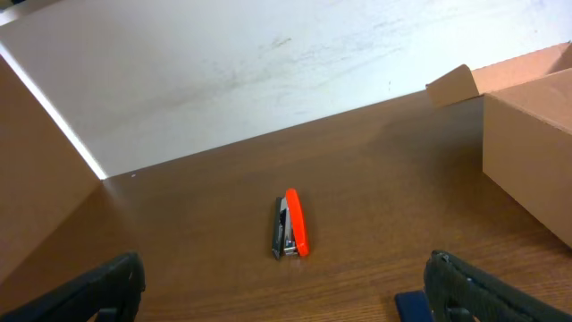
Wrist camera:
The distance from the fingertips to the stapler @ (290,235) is 24.3 centimetres.
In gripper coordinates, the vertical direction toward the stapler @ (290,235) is down.
